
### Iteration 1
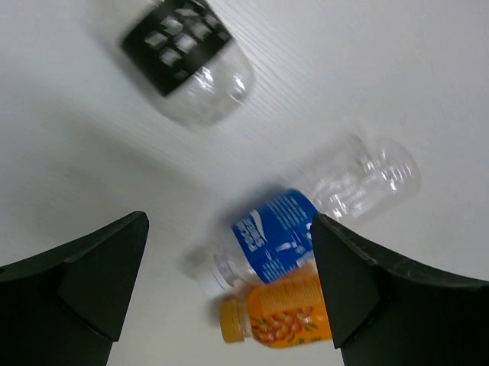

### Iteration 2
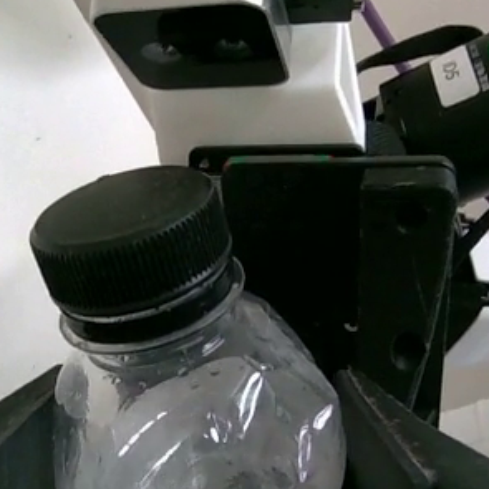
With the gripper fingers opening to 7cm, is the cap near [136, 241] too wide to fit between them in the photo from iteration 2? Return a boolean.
False
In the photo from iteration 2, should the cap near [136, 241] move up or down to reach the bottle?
Down.
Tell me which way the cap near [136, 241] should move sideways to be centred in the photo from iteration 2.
Right.
